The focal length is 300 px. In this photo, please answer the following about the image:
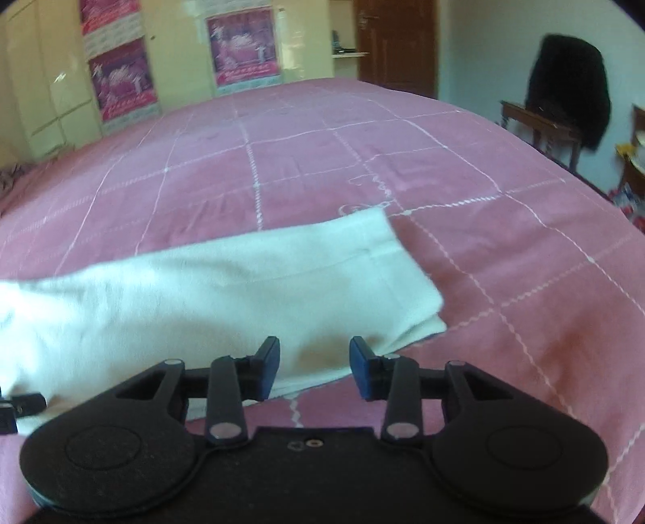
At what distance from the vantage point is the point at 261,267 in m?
0.23

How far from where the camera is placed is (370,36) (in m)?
1.70

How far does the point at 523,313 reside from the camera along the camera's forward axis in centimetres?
17.5

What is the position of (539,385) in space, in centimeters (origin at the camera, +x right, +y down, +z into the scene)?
(13.4, 6.7, 13.5)

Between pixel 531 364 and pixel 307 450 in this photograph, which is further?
pixel 531 364

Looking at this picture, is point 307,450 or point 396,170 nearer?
point 307,450

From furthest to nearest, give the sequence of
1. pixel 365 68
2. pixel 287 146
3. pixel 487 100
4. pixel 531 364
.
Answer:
1. pixel 365 68
2. pixel 487 100
3. pixel 287 146
4. pixel 531 364

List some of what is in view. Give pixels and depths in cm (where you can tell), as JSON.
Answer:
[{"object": "brown door", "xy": [397, 44], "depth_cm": 178.3}, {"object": "black jacket", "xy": [569, 93]}, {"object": "pants", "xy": [210, 298], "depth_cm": 21.5}, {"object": "bed", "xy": [403, 169], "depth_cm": 34.3}]

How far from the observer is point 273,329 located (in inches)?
7.39

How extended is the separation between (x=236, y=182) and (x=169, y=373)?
13.09 inches

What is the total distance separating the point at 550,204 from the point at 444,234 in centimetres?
17.4

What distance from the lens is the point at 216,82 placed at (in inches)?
54.14

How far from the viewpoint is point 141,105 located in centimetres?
129.6

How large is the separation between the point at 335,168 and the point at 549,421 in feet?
1.17

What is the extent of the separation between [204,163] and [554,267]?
479 millimetres

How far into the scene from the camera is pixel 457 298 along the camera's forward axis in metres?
0.19

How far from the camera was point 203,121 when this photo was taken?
0.69m

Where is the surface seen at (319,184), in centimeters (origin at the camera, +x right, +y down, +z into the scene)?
(0.4, -10.4, 33.7)
